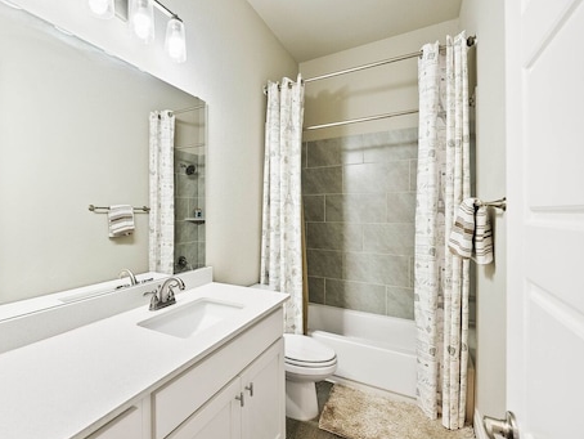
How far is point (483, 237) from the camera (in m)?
1.422
